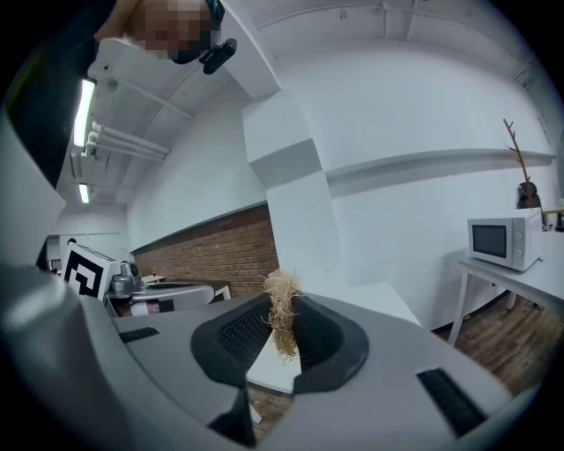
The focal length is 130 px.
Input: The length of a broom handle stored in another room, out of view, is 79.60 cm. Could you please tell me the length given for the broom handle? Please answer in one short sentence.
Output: The broom handle's length is given as 79.60 cm.
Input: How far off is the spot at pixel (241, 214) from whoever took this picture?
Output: 117.8 centimeters.
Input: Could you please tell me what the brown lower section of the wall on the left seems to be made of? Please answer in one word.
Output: Brick
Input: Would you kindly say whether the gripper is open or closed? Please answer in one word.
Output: Open
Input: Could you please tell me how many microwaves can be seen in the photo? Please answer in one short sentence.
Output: There is one microwave in the photo.
